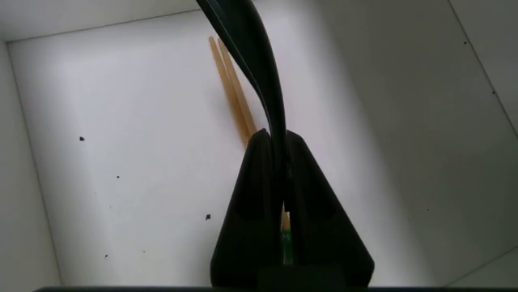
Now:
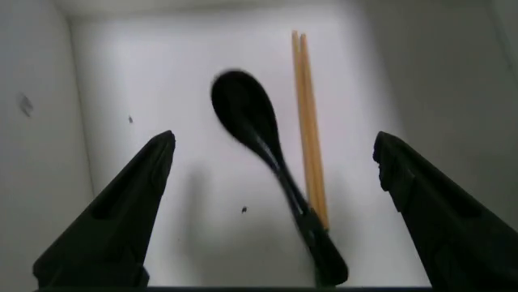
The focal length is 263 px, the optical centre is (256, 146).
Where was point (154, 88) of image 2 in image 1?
[105, 106]
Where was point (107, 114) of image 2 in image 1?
[57, 138]
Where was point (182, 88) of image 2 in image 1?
[134, 103]
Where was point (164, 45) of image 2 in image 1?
[111, 61]
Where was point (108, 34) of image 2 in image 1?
[50, 55]
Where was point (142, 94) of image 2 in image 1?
[93, 113]
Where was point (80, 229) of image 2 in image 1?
on the gripper
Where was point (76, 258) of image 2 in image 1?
on the gripper
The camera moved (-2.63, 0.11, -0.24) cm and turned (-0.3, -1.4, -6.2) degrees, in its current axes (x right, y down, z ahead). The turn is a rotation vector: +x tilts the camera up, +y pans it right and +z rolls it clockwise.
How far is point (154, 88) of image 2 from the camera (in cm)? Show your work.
In image 1: (105, 106)
Lens distortion: small
Corrected for the turn = (105, 106) rotated by (0.3, 1.4, 6.2) degrees = (118, 90)
Disparity in x = 118 − 154 = -36 px
Pixels from centre = 118 − 256 = -138 px
Depth = (focal length × move right − pixels from centre × move ahead) / disparity = (263 × (-2.63) − (-138) × (-0.24)) / (-36) = (-691.69 − 33.12) / (-36) = -724.81 / (-36) = 20.1 cm
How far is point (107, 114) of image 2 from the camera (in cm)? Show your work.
In image 1: (57, 138)
Lens distortion: small
Corrected for the turn = (57, 138) rotated by (0.3, 1.4, 6.2) degrees = (69, 116)
Disparity in x = 69 − 107 = -38 px
Pixels from centre = 69 − 256 = -187 px
Depth = (focal length × move right − pixels from centre × move ahead) / disparity = (263 × (-2.63) − (-187) × (-0.24)) / (-38) = (-691.69 − 44.88) / (-38) = -736.57 / (-38) = 19.4 cm
